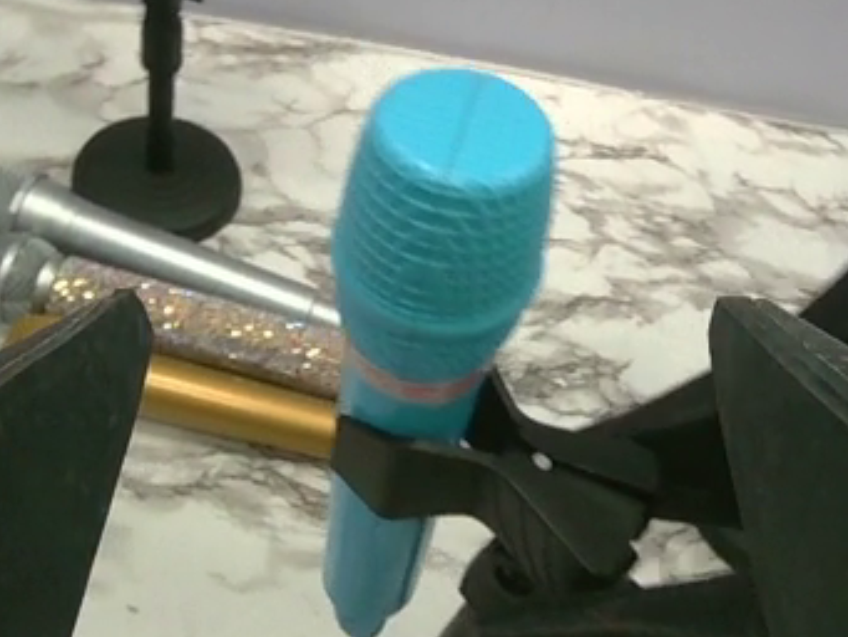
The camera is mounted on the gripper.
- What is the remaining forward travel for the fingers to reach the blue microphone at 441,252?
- That'd be 3.1 cm.
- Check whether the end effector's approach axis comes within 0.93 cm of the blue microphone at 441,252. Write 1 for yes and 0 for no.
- 0
